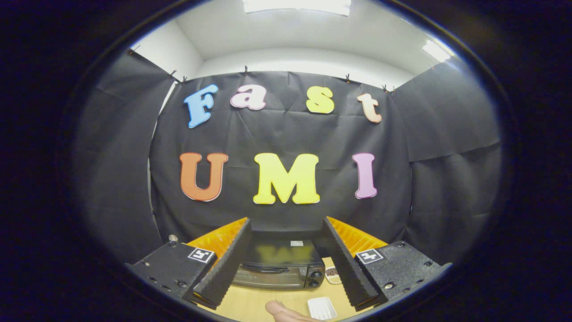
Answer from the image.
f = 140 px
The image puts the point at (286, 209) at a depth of 72.5 cm.
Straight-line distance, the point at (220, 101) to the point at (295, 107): 51.6 cm.
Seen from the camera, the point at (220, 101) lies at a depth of 82.2 cm.
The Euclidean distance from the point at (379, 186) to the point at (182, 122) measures 142.1 cm.
